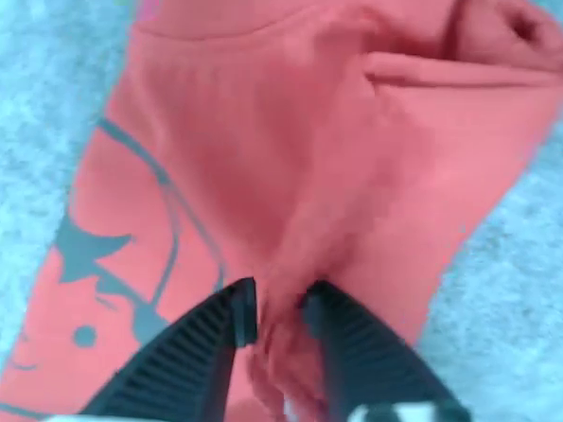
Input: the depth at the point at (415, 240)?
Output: ~13.4 cm
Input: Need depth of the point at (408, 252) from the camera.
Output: ~13.6 cm
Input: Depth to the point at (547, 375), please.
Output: ~15.3 cm
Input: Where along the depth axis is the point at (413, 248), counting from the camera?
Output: ~13.5 cm
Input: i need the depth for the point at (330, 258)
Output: ~13.6 cm
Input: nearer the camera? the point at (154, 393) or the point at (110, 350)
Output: The point at (154, 393)
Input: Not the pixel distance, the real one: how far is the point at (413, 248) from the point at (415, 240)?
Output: ~0.3 cm
